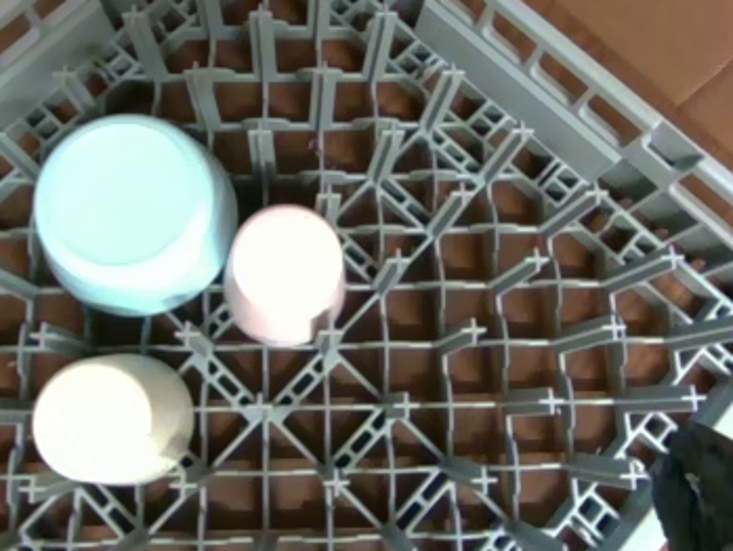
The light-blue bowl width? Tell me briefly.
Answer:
The light-blue bowl: about 0.11 m.
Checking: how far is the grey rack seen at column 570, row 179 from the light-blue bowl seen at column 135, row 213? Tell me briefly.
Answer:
My estimate is 0.29 m.
